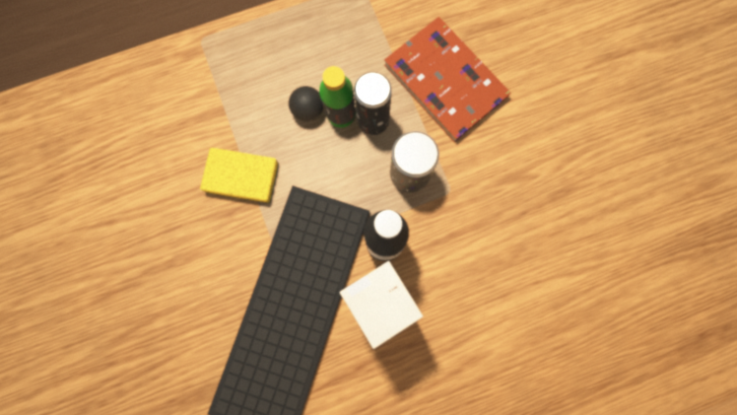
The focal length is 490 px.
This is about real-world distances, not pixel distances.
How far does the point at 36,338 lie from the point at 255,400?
34.8 cm

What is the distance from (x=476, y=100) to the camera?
79.1 centimetres

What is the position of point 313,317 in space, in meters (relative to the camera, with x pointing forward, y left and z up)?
(0.746, 0.082, -0.165)

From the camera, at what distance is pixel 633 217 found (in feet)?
2.551

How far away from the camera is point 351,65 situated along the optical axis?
2.710 feet

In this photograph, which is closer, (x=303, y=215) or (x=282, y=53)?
(x=303, y=215)

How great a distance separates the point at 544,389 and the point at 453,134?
0.414 metres

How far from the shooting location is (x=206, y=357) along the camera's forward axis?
2.478ft

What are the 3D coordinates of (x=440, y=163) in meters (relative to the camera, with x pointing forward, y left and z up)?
(0.797, -0.118, 0.073)

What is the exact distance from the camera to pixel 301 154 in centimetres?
80.3

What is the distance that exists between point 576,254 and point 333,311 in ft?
1.285

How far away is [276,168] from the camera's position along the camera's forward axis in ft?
2.583

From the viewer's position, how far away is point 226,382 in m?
0.732

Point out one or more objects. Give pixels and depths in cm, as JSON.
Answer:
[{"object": "bottle", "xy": [386, 231], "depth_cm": 54.9}, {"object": "sponge", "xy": [239, 174], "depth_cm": 77.2}, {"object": "can", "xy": [413, 161], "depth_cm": 67.3}, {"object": "ball", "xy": [305, 103], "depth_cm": 75.9}]

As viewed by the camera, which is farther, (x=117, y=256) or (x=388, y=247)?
(x=117, y=256)

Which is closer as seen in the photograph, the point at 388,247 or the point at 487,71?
the point at 388,247

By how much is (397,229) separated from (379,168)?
0.264 metres

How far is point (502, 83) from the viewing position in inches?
31.32
